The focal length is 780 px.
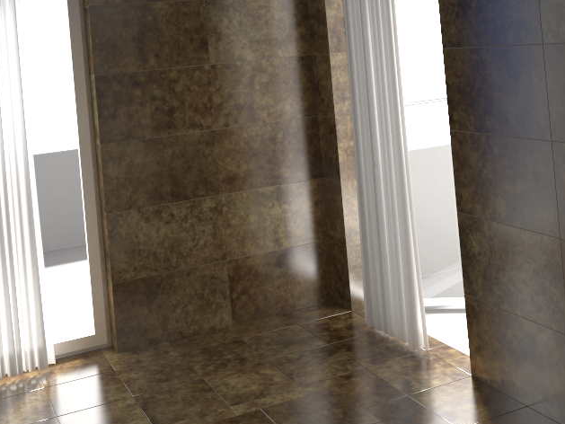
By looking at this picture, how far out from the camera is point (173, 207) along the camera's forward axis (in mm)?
4198

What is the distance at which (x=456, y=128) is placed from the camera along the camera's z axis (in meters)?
3.38

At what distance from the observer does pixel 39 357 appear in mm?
3961

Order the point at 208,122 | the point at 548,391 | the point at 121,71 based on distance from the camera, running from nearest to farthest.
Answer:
1. the point at 548,391
2. the point at 121,71
3. the point at 208,122

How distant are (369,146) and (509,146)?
957 millimetres

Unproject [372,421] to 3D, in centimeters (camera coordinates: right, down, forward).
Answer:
(32, 73, 306)

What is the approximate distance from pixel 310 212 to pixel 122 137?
1189 mm

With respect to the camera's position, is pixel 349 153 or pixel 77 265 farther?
pixel 77 265

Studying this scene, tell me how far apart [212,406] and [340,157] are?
1.51 m

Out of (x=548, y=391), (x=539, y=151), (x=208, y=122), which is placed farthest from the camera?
(x=208, y=122)

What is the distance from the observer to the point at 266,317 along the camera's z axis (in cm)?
454

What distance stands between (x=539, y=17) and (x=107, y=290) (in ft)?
8.54

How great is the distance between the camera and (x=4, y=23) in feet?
11.9

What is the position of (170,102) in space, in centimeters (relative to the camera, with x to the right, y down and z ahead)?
(-60, -57, 409)

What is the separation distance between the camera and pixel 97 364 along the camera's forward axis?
4083 millimetres

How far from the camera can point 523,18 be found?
9.46 feet

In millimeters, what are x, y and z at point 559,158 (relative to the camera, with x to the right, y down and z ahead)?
(1003, -198, 2893)

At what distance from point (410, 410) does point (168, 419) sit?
99 cm

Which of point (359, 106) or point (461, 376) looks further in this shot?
point (359, 106)

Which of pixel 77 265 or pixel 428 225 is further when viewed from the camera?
pixel 77 265

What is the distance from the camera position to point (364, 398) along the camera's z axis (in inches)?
139

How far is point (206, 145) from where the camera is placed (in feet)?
13.8

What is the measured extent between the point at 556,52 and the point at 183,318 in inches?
95.9
